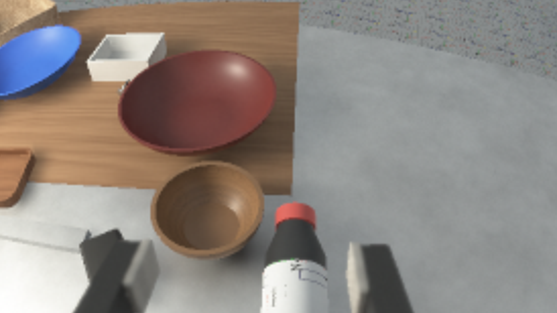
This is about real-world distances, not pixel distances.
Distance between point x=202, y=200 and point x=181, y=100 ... 14 cm
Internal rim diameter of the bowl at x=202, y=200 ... 8 cm
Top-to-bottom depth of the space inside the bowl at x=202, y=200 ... 3 cm
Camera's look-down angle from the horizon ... 47°
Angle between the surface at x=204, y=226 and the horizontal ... 0°
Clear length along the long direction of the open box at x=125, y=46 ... 8 cm
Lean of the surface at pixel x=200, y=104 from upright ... 89°
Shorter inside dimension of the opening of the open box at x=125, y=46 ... 6 cm
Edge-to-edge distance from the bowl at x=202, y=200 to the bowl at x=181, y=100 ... 1 cm
